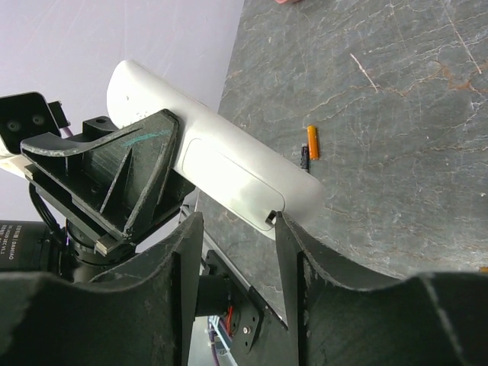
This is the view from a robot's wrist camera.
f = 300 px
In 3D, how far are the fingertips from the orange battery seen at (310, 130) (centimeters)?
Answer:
25.2 centimetres
